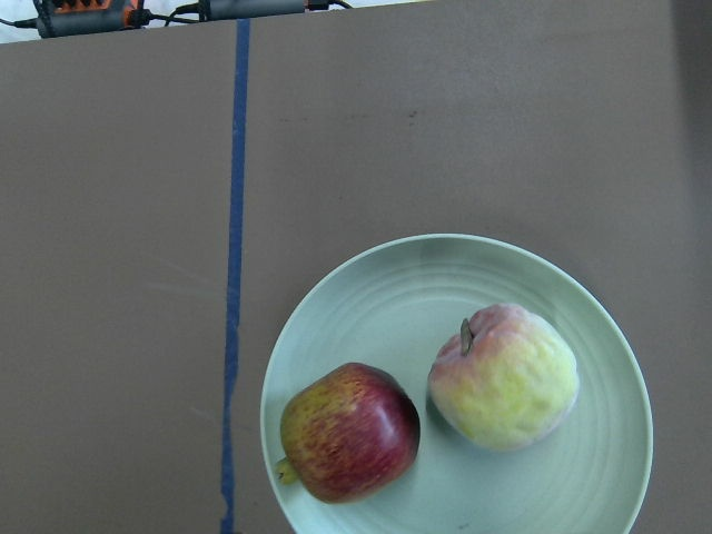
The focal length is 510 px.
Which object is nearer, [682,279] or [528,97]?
[682,279]

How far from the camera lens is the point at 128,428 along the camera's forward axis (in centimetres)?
37.6

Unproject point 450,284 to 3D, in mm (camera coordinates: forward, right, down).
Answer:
(334, 60, 12)

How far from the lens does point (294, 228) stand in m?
0.364

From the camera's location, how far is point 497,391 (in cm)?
26.0

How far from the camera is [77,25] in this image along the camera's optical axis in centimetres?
41.7

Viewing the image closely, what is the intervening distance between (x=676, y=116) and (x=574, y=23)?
0.293 ft

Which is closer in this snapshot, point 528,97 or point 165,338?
point 528,97

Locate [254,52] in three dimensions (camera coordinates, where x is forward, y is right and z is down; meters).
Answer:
(0.380, -0.076, -0.157)

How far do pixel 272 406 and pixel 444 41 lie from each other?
27.1 centimetres

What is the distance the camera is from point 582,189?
13.04 inches

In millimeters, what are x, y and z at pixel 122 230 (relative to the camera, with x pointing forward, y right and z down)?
(388, -177, -26)

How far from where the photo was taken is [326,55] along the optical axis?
37.0 centimetres

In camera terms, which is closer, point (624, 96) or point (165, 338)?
point (624, 96)

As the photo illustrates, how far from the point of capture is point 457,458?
1.070ft

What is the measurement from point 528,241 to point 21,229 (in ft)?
1.254

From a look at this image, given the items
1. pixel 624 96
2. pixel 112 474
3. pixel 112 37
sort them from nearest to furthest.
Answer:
pixel 624 96, pixel 112 474, pixel 112 37

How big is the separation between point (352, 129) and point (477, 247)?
0.123m

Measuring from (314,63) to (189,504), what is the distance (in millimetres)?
326

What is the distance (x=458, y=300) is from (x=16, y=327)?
0.338m

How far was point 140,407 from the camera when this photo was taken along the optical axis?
375 millimetres

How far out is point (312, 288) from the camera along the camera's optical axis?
35.9 cm

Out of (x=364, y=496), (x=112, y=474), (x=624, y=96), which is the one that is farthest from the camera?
(x=112, y=474)
